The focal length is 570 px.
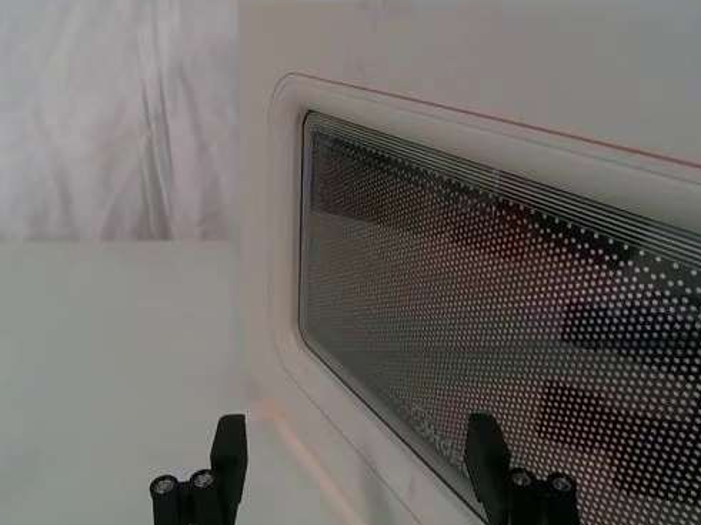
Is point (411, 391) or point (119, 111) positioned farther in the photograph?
point (119, 111)

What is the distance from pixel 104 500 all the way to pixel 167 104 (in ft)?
1.518

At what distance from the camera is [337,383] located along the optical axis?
0.294 metres

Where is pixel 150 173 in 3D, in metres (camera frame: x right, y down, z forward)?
(-0.240, -0.107, 0.664)

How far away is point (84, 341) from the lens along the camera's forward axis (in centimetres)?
43.6

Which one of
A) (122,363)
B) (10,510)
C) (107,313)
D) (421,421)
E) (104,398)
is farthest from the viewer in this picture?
(107,313)

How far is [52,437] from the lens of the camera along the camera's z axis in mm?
342

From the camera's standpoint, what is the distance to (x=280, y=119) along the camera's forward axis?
11.26 inches

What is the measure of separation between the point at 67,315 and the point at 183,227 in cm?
24.6

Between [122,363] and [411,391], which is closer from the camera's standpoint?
[411,391]

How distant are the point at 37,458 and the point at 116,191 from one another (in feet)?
1.335

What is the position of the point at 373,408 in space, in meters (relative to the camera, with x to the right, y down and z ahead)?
(0.011, 0.070, 0.275)

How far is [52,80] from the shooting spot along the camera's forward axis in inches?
23.89

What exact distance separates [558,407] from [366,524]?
145 mm

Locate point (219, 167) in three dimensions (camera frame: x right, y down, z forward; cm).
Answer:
(-15.9, -11.5, 67.4)

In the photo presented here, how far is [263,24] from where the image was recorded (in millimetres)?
281

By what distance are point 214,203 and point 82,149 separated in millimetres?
165

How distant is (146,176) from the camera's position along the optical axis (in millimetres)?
664

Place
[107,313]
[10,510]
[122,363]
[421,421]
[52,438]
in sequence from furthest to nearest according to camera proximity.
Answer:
1. [107,313]
2. [122,363]
3. [52,438]
4. [10,510]
5. [421,421]

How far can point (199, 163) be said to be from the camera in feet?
2.193

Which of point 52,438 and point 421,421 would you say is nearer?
point 421,421

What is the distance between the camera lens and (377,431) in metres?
0.270

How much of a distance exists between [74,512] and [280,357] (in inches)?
5.32
